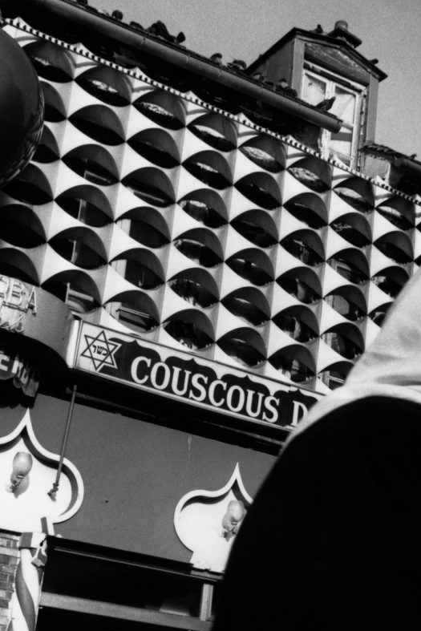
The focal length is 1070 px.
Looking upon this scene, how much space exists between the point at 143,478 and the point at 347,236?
4181 mm

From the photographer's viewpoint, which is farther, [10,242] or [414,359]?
[10,242]

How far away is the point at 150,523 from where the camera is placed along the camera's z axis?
10229mm

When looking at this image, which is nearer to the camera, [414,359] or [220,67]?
[414,359]

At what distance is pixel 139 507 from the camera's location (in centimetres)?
1024

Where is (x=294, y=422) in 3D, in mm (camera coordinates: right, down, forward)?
(875, 1108, 11063)

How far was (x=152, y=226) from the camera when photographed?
11332 millimetres

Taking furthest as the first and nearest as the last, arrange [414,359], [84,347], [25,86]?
[84,347], [25,86], [414,359]

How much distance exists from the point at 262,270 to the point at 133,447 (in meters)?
2.64

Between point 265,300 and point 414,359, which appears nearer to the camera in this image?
point 414,359

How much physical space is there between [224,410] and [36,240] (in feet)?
8.04

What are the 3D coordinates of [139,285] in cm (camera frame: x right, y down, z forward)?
(-73, -31, 1113)

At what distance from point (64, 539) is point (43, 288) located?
2.38 meters

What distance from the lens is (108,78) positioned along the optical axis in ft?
37.2

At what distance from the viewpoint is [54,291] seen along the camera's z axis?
10.5 meters

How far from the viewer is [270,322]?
1169cm

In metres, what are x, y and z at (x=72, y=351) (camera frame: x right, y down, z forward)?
(-1.27, 0.34, 9.93)

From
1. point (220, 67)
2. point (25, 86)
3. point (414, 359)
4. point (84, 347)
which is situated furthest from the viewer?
point (220, 67)

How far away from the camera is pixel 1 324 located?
29.7 ft

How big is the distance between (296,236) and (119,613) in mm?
4714

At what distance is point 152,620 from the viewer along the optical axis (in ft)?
33.7

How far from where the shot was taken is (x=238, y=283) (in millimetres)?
11602

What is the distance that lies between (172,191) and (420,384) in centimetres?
1013
